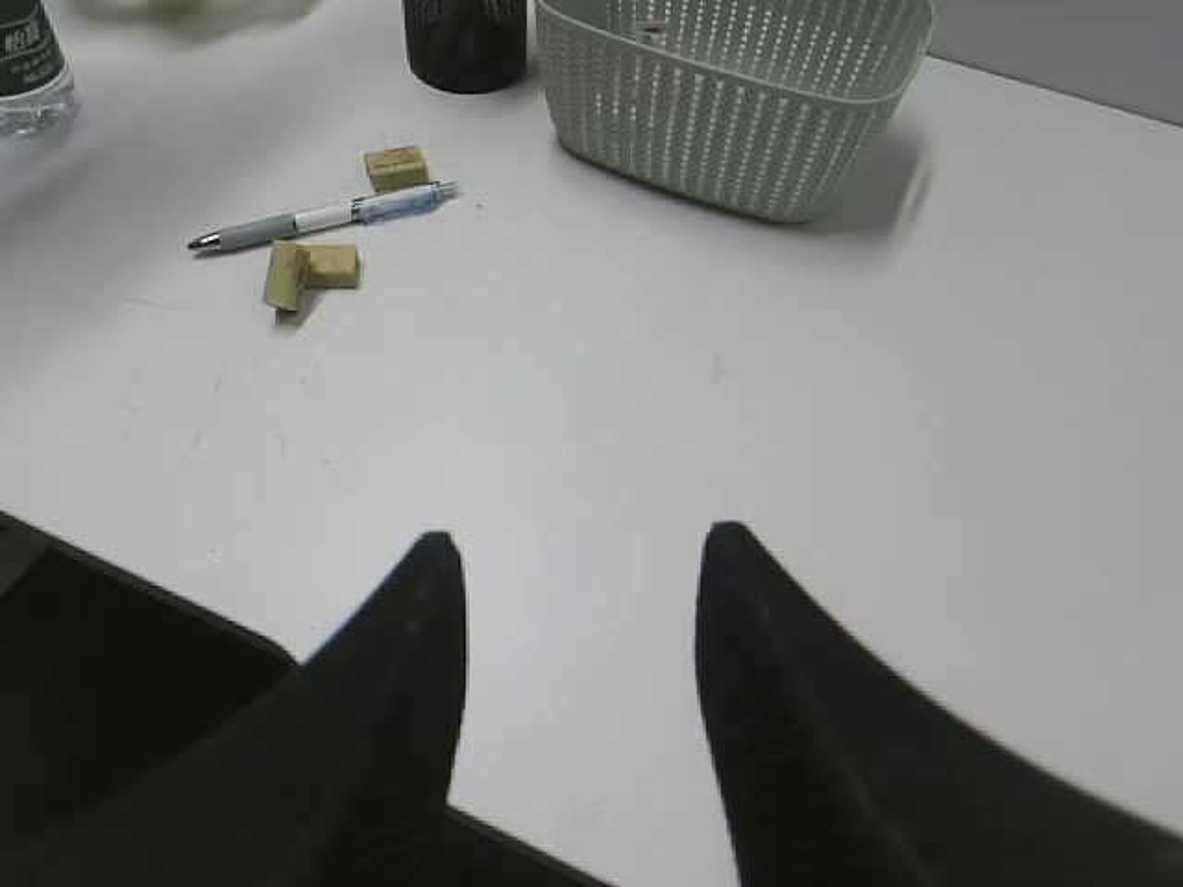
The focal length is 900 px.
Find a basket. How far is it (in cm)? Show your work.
Location: (740, 95)
Edges: (549, 112), (895, 112)
Size in pixels = 895 − 549 = 346 px
Actual size ≈ 19.1 cm
Depth = focal length × actual size / size in pixels = 900 × 19.1 / 346 = 49.7 cm
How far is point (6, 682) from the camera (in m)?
1.07
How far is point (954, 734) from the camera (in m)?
0.07
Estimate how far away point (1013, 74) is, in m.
0.63
